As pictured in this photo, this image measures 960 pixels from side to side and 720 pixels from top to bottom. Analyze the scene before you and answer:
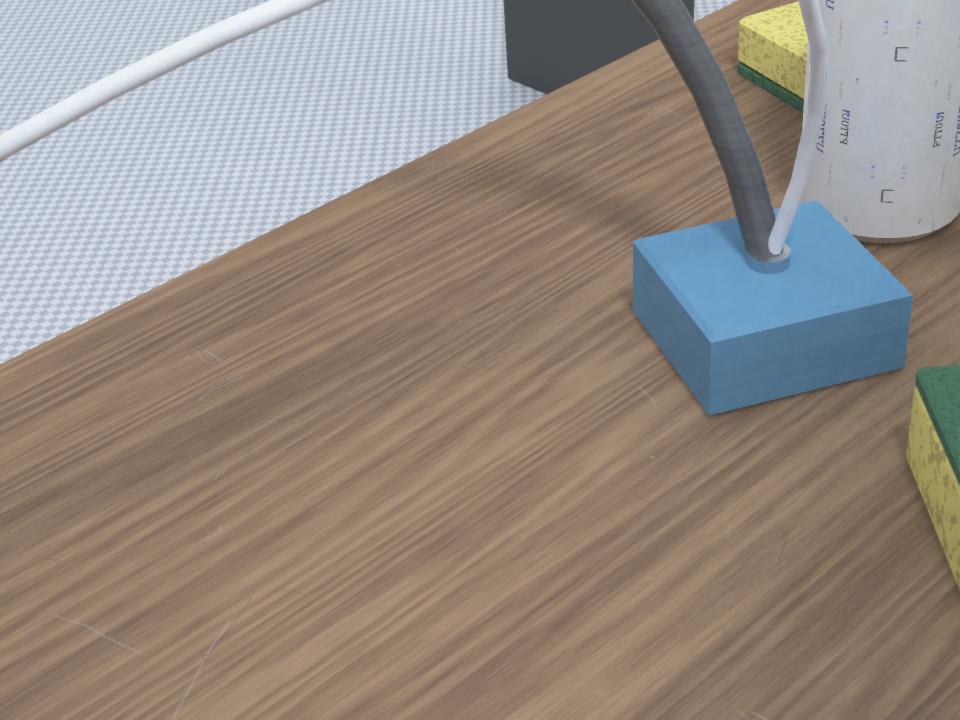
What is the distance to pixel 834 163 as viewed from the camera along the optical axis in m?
0.610

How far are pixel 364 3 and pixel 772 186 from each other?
8.431 ft

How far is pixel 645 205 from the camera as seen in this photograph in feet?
2.169

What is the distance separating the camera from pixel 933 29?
0.567 m

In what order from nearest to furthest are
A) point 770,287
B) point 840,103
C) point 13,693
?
point 13,693 < point 770,287 < point 840,103

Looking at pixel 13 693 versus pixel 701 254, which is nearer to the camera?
pixel 13 693

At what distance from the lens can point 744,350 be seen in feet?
1.734

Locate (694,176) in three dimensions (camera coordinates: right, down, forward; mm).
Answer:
(92, -78, 679)

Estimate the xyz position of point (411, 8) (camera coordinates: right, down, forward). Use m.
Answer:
(-0.134, -0.687, 3.099)

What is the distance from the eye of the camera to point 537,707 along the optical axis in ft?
1.446

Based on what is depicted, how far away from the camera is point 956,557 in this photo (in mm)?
466

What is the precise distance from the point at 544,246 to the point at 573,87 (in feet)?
0.474

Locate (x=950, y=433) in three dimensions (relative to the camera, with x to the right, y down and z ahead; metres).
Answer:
(0.139, 0.022, 0.470)

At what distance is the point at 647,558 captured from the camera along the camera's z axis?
48.7 centimetres

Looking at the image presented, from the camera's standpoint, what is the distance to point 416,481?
0.524m

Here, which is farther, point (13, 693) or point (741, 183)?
point (741, 183)

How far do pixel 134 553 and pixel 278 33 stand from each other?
2643 millimetres

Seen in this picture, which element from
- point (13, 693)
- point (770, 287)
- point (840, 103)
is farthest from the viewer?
point (840, 103)

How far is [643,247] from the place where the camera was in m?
0.571

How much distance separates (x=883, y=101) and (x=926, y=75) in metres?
0.018

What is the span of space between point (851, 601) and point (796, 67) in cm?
31.9

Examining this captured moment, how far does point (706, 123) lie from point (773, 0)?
1.001 feet

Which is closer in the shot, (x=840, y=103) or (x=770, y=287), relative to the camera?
(x=770, y=287)
